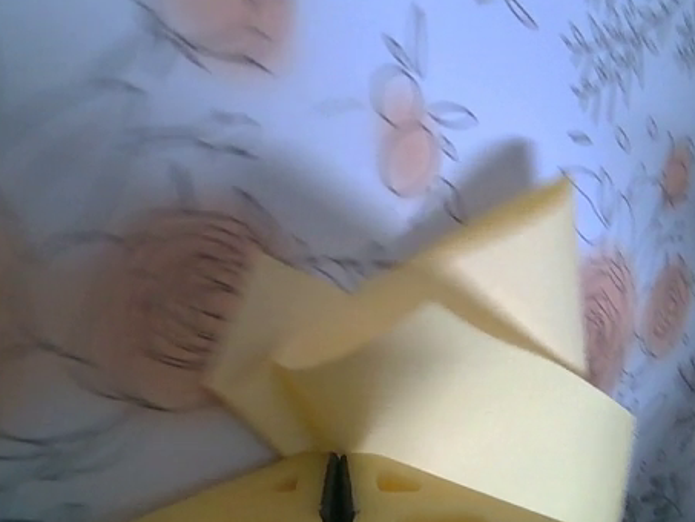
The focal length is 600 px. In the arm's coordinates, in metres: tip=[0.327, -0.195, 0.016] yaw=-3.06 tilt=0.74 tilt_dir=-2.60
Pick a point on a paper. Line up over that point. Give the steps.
Paper: at (474, 383)
Where the gripper would land: (327, 473)
Offset right in the picture ≈ 0.033 m
Offset up in the picture ≈ 0.008 m
Picture right, in the arm's axes = (cos(yaw), sin(yaw)) = (cos(-3.06), sin(-3.06)) = (-0.997, -0.082)
Picture up, in the arm's axes = (-sin(yaw), cos(yaw)) = (0.082, -0.997)
Move = offset right × picture right + offset up × picture up = 0.033 × (-0.997, -0.082) + 0.008 × (0.082, -0.997) = (-0.032, -0.011) m
New position = tip + move = (0.327, -0.195) + (-0.032, -0.011) = (0.295, -0.206) m
Distance to move = √((-0.032)² + (-0.011)²) = 0.034 m
Lined up already (within 0.02 m)? 0.034 ≥ 0.02, so no
